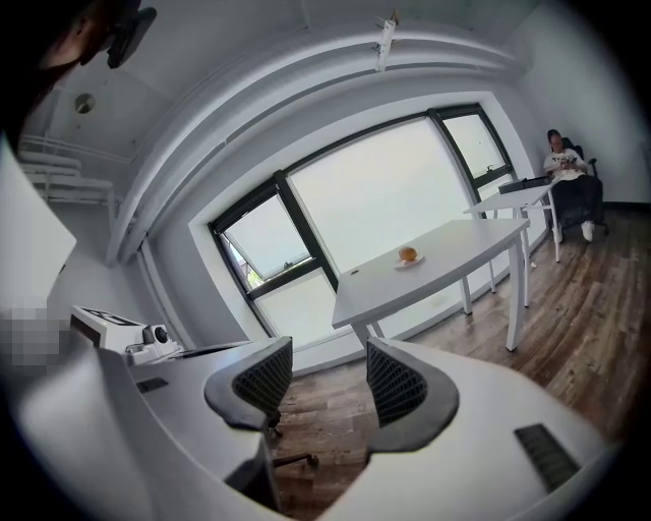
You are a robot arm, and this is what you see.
Depth to the point at (x=246, y=184), please. In metres, please. No need to be exact. Format: JSON
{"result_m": 1.2}
Check whether the point at (x=406, y=237) lies at a greater depth than the shallow white plate. Format: JSON
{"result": true}
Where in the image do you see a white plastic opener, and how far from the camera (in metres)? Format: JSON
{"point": null, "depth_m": null}
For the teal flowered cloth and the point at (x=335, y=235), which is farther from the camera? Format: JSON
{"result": null}
